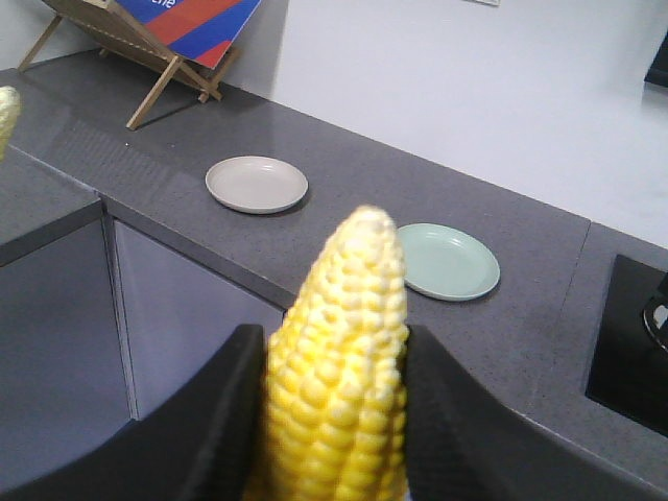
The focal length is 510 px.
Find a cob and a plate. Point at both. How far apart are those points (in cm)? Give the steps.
Cob: pixel (332, 420), depth ≈ 9.8 cm
Plate: pixel (254, 185), depth ≈ 103.3 cm
Difference across the image ≈ 20.8 cm
Depth difference = 103.3 − 9.8 = 93.5 cm
Distance = √(difference across the image² + depth difference²) = √(20.8² + 93.5²) = 95.8 cm
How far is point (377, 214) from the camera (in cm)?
12.6
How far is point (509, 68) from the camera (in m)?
1.059
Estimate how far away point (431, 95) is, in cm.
117.4
